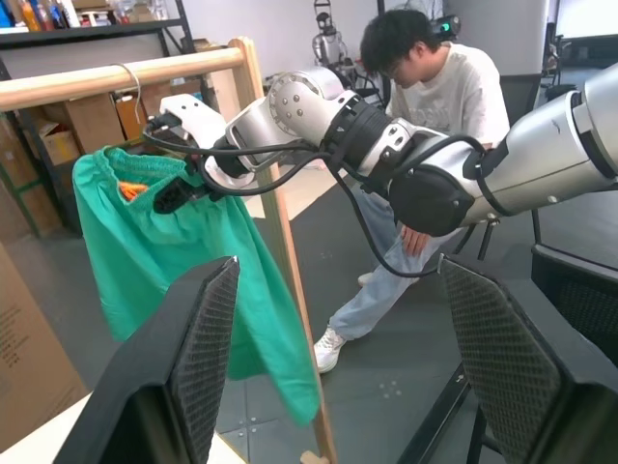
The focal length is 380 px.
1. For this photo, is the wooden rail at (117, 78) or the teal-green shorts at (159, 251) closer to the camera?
wooden rail
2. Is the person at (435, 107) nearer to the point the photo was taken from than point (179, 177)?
no
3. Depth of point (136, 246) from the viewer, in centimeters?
48.3
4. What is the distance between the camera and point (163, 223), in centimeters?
46.5
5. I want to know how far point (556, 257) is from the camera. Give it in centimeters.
72.0
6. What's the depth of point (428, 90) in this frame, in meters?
1.171
